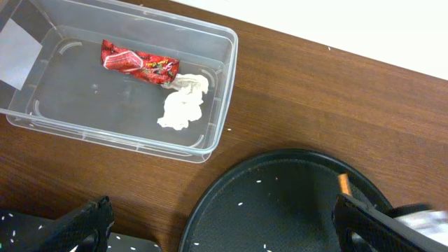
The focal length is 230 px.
Question: Aligning with the wrapper at (x=136, y=62). Lateral correction? Vertical correction? Tell me briefly.
Answer: About 14.9 centimetres to the left and 0.1 centimetres up.

Question: How far should the hand move laterally to line up with the tissue at (x=183, y=105)? Tell me briefly.
Answer: Should be 6.6 centimetres to the left.

Question: How far past the fingertips, in the pointing direction, is the wrapper at (x=136, y=62)? Tell me briefly.
Answer: Looks like 31.9 centimetres.

Question: In gripper-forward terms, how far away is the tissue at (x=183, y=105) from the tips? Tell me briefly.
Answer: Approximately 27.0 centimetres.

